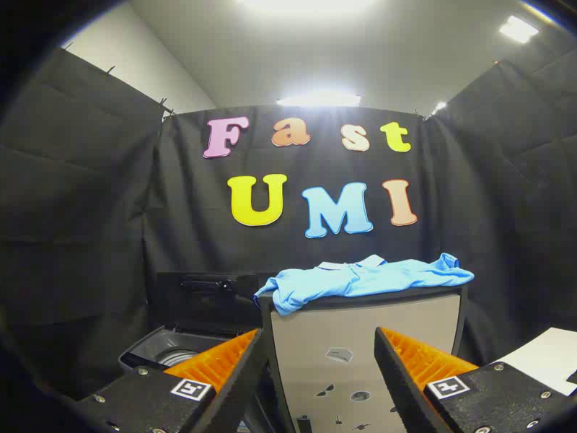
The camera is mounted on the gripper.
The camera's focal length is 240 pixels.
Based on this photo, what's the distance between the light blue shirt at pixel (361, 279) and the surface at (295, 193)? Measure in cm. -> Around 91.0 centimetres.
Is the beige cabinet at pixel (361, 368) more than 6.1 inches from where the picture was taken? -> Yes.
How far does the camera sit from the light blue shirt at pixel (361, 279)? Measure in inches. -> About 16.2 inches.
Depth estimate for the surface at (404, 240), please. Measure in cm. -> Close to 112.1 centimetres.
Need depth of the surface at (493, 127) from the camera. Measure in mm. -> Somewhere near 697 millimetres.
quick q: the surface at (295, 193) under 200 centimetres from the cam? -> Yes.
